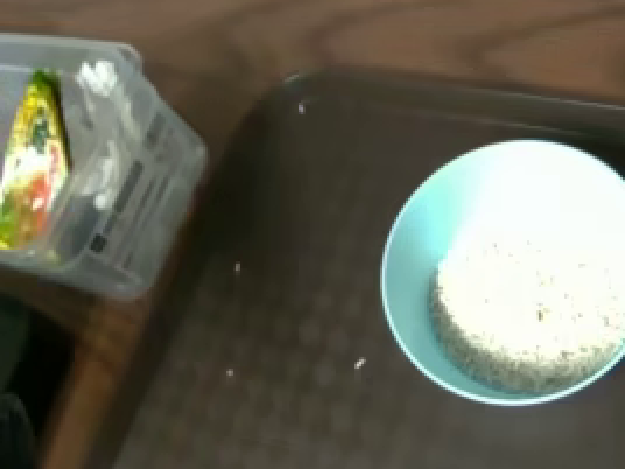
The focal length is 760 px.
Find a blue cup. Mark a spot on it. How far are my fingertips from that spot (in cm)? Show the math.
Where the fingertips would meet: pixel (364, 458), depth ~ 9.5 cm
Blue cup: pixel (521, 187), depth ~ 35.9 cm
Forward = object depth - fingertip depth = 35.9 - 9.5 = 26.4 cm
Right of the fingertips ~ 7.4 cm
Down from the fingertips ~ -3.1 cm
Distance = sqrt(forward**2 + right**2 + down**2) = sqrt(26.4**2 + 7.4**2 + (-3.1)**2) = 27.6 cm
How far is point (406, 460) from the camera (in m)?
0.354
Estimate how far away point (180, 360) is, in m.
0.426
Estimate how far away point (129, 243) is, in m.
0.431
